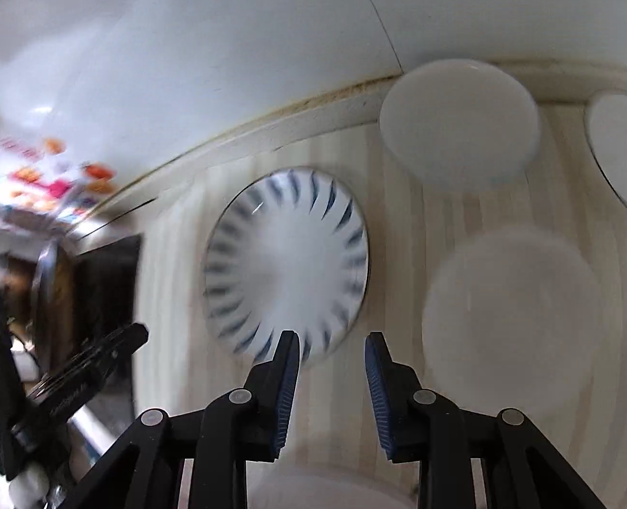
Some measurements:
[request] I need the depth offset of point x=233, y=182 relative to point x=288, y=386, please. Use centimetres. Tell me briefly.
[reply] About 25.3 centimeters further away.
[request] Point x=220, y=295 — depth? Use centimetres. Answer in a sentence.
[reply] I'd say 29.5 centimeters.
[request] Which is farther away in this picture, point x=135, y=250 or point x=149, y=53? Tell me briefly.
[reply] Point x=135, y=250, by depth.
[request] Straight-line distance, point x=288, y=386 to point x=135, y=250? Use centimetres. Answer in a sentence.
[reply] I'd say 46.7 centimeters.
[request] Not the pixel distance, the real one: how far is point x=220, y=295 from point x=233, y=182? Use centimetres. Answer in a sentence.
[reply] The distance is about 13.8 centimeters.
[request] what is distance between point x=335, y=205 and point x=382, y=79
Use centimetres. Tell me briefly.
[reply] Around 12.3 centimeters, point to point.
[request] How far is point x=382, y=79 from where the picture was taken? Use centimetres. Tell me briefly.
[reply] About 22.4 centimeters from the camera.
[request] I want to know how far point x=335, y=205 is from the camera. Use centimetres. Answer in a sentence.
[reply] The depth is 25.4 centimeters.
